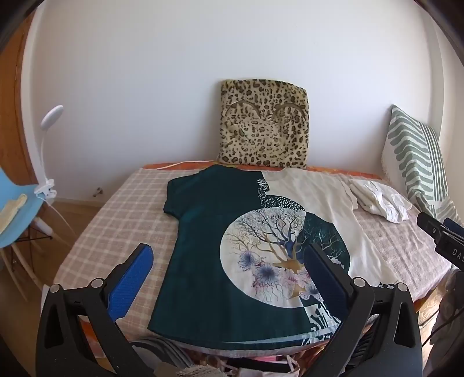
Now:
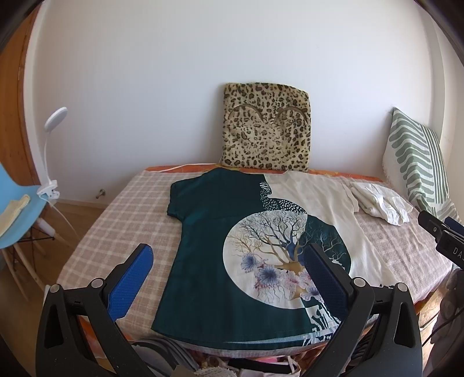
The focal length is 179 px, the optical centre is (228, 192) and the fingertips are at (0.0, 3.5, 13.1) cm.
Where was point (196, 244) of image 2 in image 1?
[193, 241]
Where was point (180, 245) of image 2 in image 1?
[177, 243]
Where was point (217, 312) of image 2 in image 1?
[214, 311]
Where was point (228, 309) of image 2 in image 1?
[226, 309]
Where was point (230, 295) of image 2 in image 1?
[227, 294]
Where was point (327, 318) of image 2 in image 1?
[326, 317]
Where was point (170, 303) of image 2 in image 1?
[167, 302]
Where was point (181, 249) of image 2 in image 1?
[177, 247]
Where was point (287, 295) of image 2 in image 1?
[286, 294]
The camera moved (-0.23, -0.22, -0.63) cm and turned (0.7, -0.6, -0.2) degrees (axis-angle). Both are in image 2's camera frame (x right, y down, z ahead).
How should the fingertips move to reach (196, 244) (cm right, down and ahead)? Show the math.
Match in image 1: (193, 241)
Lens distortion: small
Corrected for the turn = (193, 241) rotated by (-0.7, 0.6, 0.2) degrees = (195, 243)
Disparity in x = 195 - 196 = -1 px, too small to triangulate
Depth ≈ 36.9 cm
Right of the camera ≈ -6.8 cm
Down from the camera ≈ 11.1 cm
From the fingertips = (right, down, depth) - fingertips = (-6.8, 11.1, 36.9) - (0.0, 3.5, 13.1) = (-6.8, 7.6, 23.8) cm
Would the fingertips close on that exact spot? no
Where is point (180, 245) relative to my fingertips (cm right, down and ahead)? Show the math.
Match in image 1: (177, 243)
Lens distortion: small
Corrected for the turn = (177, 243) rotated by (-0.7, 0.6, 0.2) degrees = (179, 245)
Disparity in x = 179 - 180 = -1 px, too small to triangulate
Depth ≈ 36.0 cm
Right of the camera ≈ -10.2 cm
Down from the camera ≈ 11.2 cm
From the fingertips = (right, down, depth) - fingertips = (-10.2, 11.2, 36.0) - (0.0, 3.5, 13.1) = (-10.2, 7.7, 22.9) cm
Would the fingertips close on that exact spot? no
